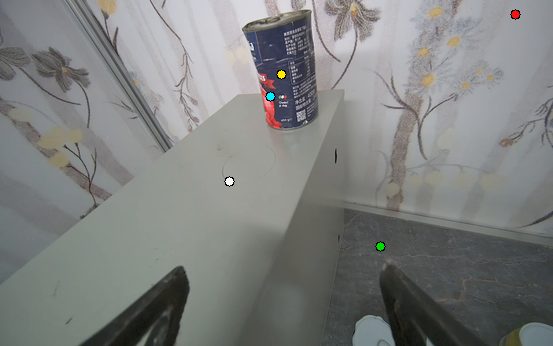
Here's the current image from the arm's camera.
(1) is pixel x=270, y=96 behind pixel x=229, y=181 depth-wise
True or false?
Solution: true
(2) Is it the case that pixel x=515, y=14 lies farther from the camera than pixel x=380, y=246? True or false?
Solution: false
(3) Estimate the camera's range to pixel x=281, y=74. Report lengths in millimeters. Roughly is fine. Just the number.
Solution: 210
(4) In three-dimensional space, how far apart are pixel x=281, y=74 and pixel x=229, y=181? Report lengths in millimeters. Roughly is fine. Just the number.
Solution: 119
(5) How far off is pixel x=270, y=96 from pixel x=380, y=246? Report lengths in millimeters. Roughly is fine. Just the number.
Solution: 431
